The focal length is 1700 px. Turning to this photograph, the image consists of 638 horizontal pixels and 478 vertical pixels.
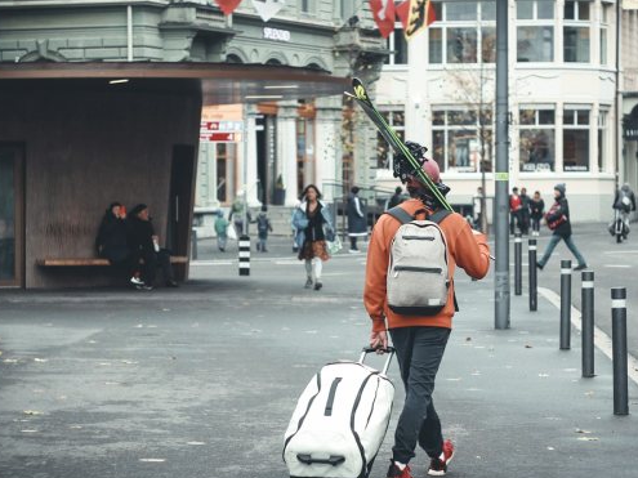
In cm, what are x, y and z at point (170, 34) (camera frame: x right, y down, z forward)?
(-398, -550, 4580)

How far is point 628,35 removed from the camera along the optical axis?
7061 centimetres

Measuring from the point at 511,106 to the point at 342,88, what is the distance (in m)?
40.2

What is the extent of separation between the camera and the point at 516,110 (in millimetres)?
65844

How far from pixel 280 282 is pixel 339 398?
2074 centimetres

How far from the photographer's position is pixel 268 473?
9.21 meters

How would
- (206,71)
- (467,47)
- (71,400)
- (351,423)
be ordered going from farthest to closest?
(467,47)
(206,71)
(71,400)
(351,423)

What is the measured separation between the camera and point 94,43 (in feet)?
151

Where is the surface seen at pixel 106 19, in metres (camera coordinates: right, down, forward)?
(-5.70, -5.87, 45.79)

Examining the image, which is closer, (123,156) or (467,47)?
(123,156)

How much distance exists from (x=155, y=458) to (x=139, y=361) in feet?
18.4

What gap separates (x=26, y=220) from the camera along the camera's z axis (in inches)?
1016

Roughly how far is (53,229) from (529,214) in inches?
1301

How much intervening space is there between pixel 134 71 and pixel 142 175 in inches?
157

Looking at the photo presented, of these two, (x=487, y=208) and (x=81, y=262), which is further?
(x=487, y=208)

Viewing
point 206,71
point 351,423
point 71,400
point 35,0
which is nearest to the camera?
point 351,423

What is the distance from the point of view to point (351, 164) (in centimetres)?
5768

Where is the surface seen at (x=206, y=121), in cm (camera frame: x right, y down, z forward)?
(-247, -258, 3753)

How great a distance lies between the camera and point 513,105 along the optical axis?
217 ft

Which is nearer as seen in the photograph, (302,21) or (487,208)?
(302,21)

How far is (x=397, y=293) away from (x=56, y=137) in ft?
59.1

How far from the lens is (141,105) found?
1055 inches

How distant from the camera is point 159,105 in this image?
27.0 meters
